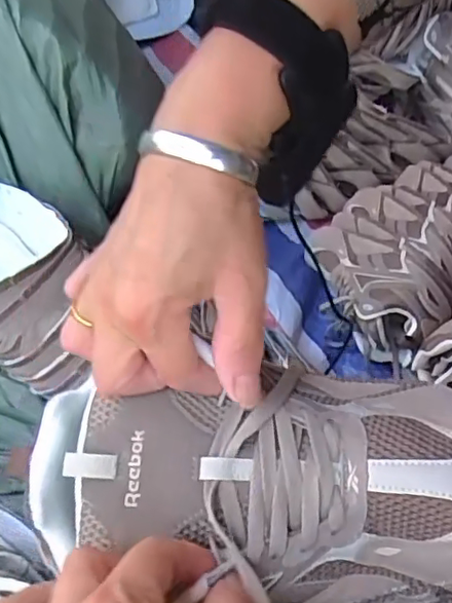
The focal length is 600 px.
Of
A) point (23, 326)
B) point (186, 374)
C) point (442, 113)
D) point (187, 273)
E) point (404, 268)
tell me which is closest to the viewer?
point (187, 273)

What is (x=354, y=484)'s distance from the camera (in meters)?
0.272

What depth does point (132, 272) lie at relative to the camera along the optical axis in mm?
249

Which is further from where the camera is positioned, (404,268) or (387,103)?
(387,103)

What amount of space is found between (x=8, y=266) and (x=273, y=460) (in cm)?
58.2

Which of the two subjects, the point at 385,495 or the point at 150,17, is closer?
the point at 385,495

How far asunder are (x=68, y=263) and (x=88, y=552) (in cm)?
49.2

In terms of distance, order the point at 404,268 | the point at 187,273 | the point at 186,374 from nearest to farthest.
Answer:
1. the point at 187,273
2. the point at 186,374
3. the point at 404,268

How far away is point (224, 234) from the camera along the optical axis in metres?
0.244

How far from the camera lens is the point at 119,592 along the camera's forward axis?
201 millimetres

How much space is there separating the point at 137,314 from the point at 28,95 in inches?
26.66

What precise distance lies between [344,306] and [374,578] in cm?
54.2

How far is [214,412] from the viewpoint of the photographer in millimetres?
292

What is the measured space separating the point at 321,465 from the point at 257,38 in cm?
18.8

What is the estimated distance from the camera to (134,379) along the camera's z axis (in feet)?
0.918

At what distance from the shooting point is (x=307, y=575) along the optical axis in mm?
281

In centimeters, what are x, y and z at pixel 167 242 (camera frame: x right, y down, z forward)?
(-2.3, -2.3, 23.9)

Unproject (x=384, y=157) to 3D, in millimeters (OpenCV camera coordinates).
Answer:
(275, -249, 1022)

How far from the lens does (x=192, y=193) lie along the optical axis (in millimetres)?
239

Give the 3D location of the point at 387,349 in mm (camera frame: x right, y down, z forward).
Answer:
(230, 69, 830)

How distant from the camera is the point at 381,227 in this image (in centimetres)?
85.3

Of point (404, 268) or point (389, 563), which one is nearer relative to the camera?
point (389, 563)

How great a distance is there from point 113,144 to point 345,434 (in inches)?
25.96
